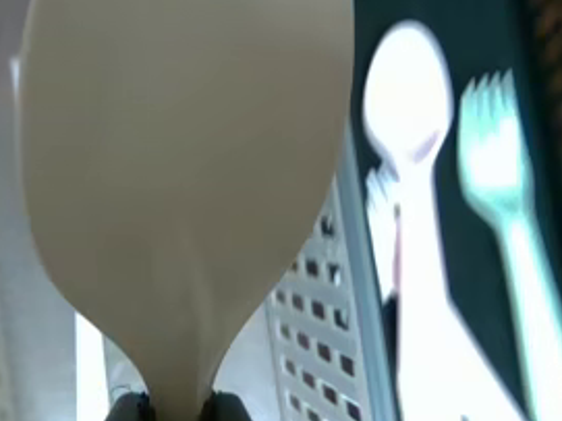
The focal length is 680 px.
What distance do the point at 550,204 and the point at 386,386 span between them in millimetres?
138

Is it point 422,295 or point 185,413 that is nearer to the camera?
point 185,413

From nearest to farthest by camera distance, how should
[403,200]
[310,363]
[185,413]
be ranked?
[185,413]
[310,363]
[403,200]

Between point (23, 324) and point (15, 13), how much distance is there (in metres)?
0.12

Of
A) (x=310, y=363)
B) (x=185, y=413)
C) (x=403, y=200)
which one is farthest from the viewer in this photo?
(x=403, y=200)

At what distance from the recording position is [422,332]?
11.08 inches

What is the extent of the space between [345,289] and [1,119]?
150mm

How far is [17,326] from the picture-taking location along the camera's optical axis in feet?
0.82

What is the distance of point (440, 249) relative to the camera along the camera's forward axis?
28.6 cm

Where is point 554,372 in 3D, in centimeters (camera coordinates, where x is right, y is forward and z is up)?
(10.8, 29.4, -6.5)

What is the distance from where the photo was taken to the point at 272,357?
0.904 feet

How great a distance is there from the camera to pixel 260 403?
27.4 centimetres

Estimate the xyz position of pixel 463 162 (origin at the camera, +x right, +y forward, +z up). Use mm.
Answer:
(72, 289, 20)

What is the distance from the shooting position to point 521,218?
0.29 m

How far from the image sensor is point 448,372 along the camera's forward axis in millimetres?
285

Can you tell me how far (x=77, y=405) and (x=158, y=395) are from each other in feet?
0.60

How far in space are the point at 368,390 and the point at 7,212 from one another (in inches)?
5.89

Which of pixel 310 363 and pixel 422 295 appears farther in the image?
pixel 422 295

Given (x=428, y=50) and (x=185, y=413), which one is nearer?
(x=185, y=413)

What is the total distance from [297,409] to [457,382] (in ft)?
0.22

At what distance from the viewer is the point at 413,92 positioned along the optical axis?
11.07 inches

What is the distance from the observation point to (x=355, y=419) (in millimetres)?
206

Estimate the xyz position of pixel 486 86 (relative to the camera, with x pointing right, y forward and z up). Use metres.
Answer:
(0.082, 0.291, 0.051)
